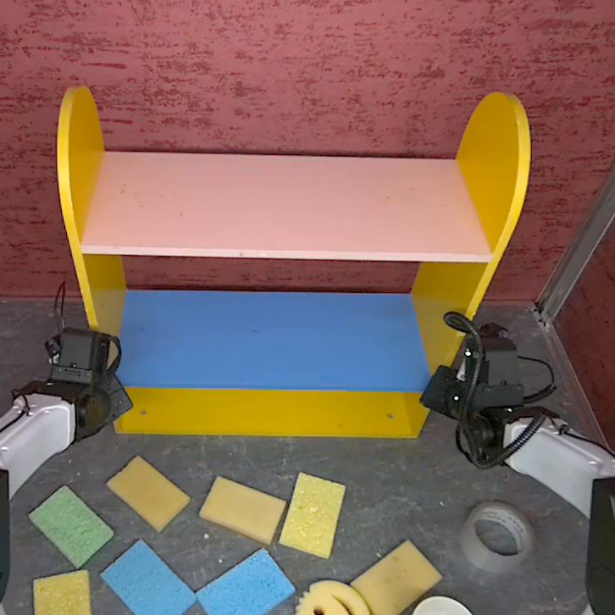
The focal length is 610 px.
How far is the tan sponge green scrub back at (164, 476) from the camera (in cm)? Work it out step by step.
Real size: about 12.0 cm
Opposite edges: (135, 454), (192, 498)
Size in the image = sqrt((192 - 135)^2 + (498 - 454)^2) = 72 px
Depth = focal length * real size / size in the image = 610 * 12.0 / 72 = 101.7 cm
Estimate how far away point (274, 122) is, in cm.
96.8
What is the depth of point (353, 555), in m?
0.909
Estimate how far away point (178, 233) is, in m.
0.748
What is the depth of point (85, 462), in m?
1.009
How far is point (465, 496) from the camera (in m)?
0.971
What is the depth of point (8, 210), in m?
1.098
